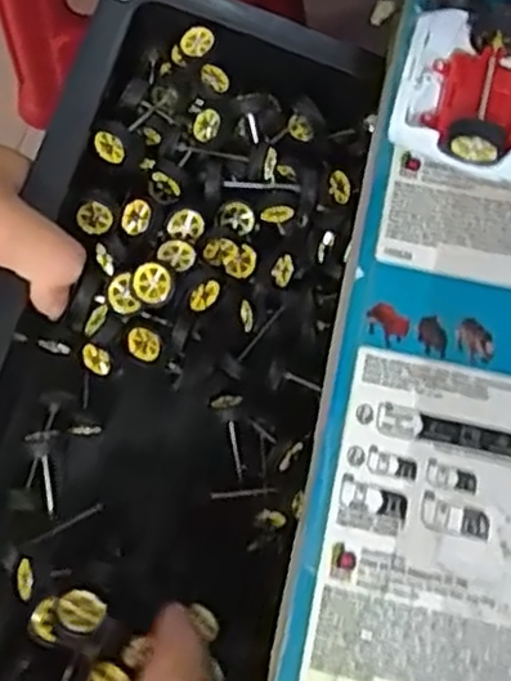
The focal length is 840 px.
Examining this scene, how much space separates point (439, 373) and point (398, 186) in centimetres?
7.2

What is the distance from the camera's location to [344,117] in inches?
16.13

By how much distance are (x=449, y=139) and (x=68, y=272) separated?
153mm

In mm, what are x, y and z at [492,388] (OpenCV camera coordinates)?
(81, 15, 293)

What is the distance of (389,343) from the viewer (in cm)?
29.9

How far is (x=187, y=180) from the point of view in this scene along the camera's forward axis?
1.266 feet

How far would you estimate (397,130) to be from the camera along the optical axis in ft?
0.935

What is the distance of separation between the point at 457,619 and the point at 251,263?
185 mm

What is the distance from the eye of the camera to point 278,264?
403 mm

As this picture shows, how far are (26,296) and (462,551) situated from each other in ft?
0.602

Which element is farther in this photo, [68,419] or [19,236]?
[68,419]

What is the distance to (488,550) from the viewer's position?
11.13 inches

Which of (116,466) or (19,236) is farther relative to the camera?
(116,466)

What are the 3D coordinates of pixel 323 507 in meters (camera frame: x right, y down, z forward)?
(0.023, 0.053, 0.290)

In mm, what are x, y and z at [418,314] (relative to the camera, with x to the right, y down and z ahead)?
(58, -10, 301)

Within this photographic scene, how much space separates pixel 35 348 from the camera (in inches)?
16.21

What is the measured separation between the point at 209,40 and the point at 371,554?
23.4cm

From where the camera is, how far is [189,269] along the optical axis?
36.3 cm

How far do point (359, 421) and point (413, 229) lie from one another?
7.2 centimetres

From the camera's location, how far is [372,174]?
317 mm
